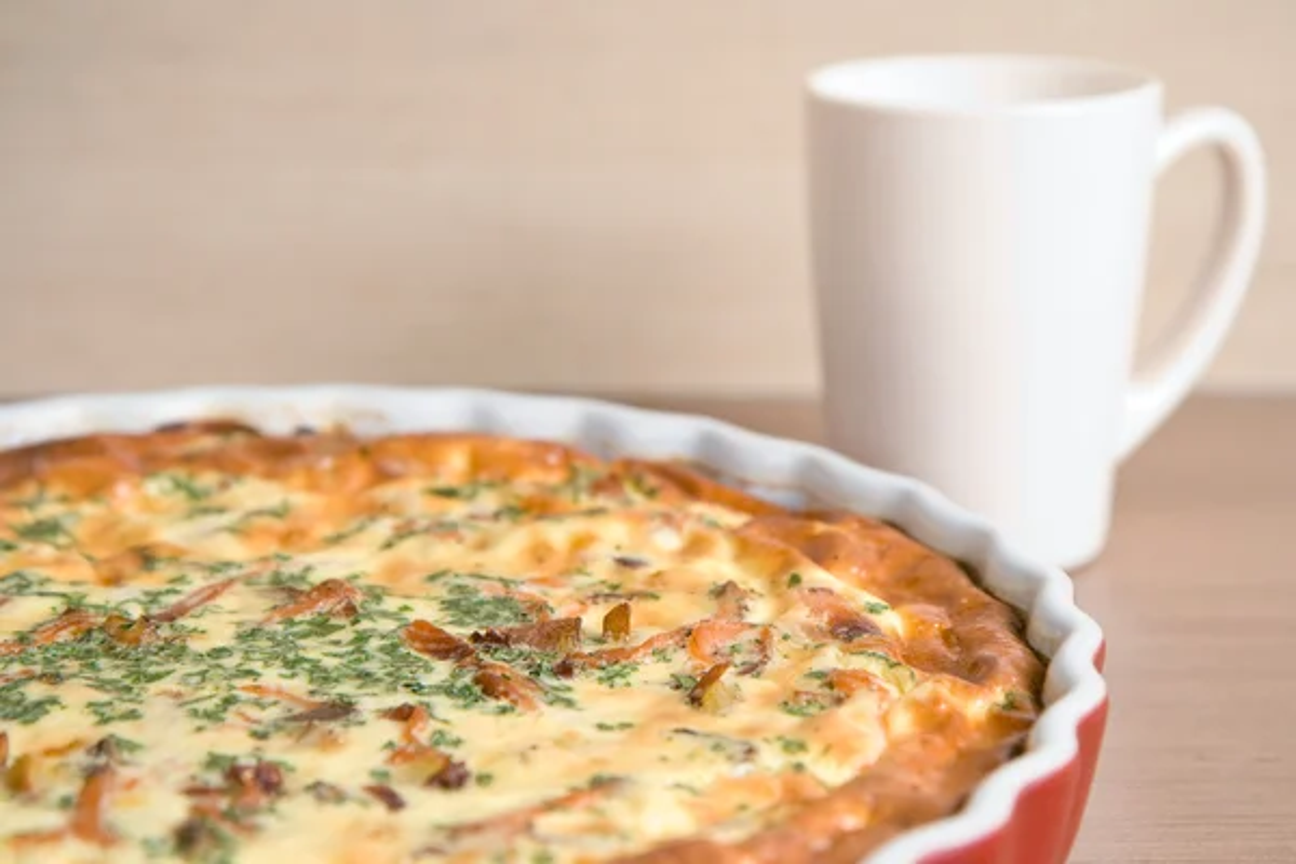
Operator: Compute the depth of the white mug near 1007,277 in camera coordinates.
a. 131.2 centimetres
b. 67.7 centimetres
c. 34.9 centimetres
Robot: b. 67.7 centimetres
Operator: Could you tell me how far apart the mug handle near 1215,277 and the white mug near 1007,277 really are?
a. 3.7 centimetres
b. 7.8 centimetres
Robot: b. 7.8 centimetres
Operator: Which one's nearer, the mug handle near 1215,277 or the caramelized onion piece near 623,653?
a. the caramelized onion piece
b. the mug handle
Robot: a. the caramelized onion piece
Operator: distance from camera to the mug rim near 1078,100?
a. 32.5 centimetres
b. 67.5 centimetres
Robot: b. 67.5 centimetres
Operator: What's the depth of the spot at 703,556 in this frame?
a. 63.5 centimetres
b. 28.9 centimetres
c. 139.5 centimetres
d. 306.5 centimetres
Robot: a. 63.5 centimetres
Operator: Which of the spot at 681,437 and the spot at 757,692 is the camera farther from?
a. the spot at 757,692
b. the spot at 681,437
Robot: b. the spot at 681,437
